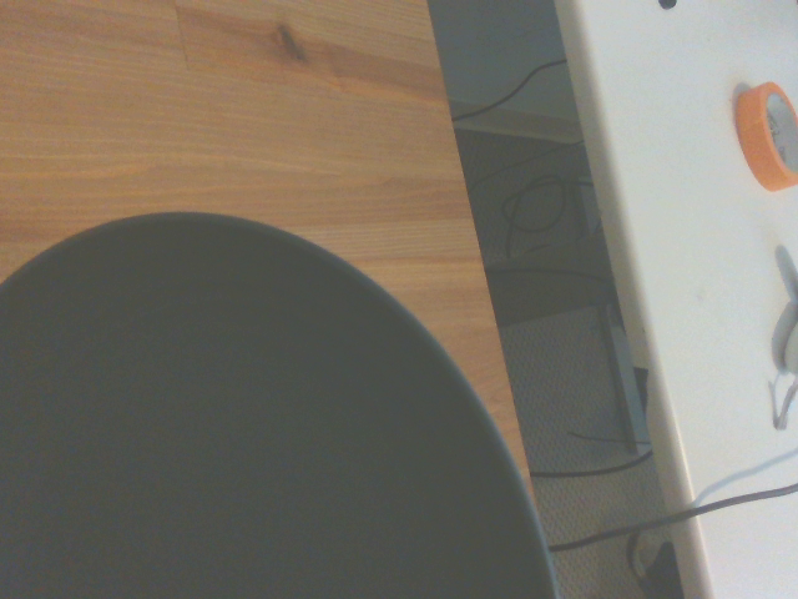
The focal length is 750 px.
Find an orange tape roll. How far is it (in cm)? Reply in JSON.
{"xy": [767, 130], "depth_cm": 71.7}
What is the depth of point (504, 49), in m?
1.478
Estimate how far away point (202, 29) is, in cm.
36.8
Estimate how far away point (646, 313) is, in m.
0.558
